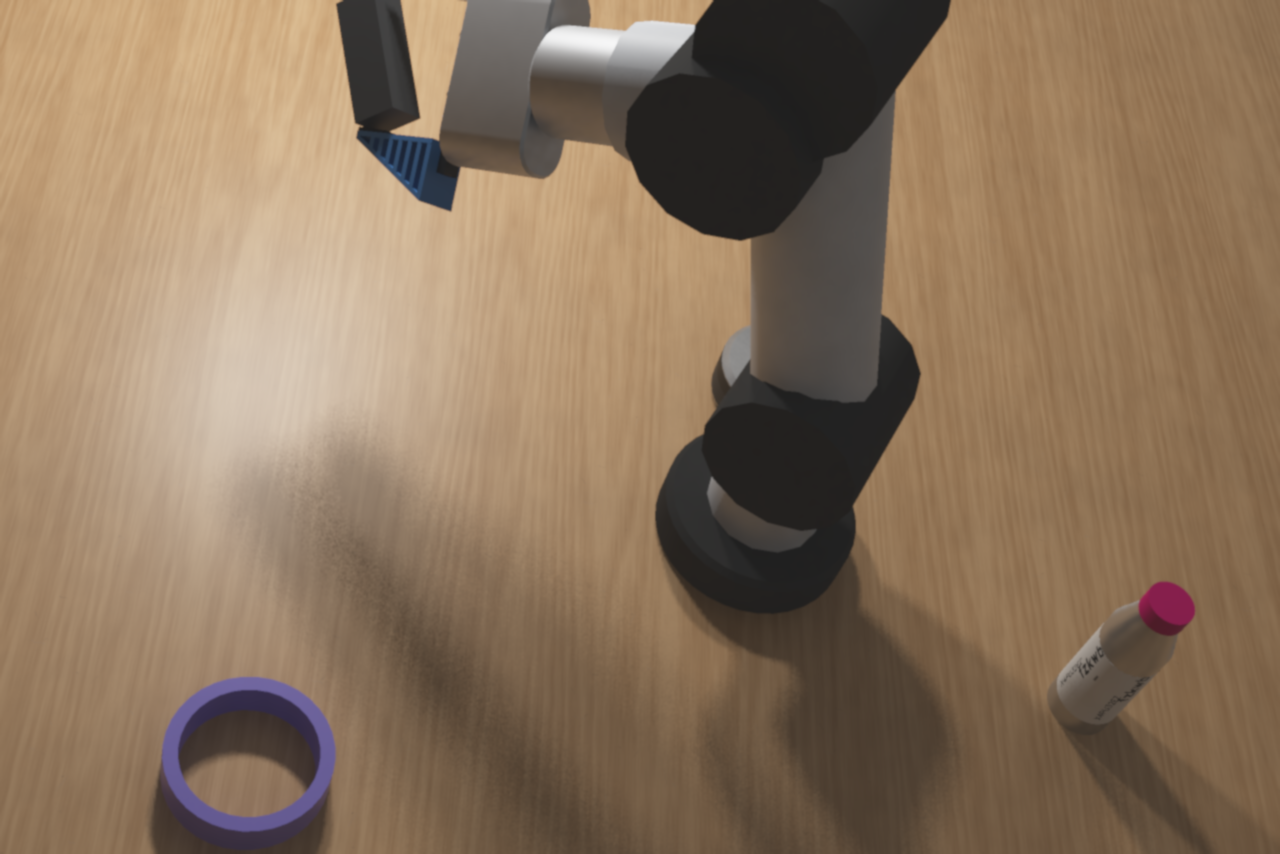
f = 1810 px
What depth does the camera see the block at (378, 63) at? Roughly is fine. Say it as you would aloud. Forty-one inches.
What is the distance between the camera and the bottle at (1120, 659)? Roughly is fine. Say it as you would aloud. Forty-three inches.
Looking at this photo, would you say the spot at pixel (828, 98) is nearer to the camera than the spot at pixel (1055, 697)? Yes.
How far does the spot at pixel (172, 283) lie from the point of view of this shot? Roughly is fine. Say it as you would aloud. Forty-seven inches.
